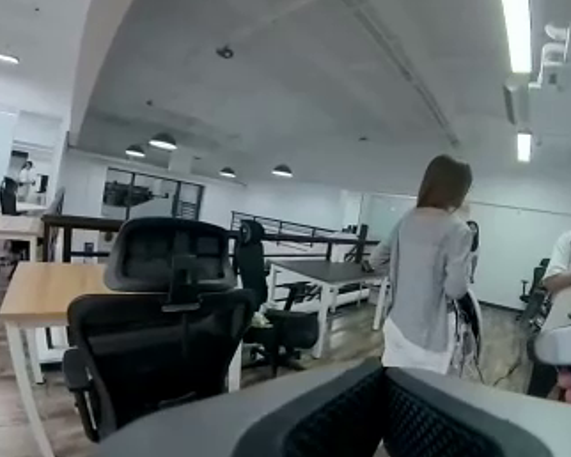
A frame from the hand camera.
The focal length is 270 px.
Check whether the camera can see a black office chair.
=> yes
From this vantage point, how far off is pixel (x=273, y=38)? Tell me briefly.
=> Depth: 3.28 m.
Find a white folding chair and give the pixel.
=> I don't see any white folding chair in this image.
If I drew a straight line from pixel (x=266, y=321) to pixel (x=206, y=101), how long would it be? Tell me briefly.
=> Around 5.41 m.
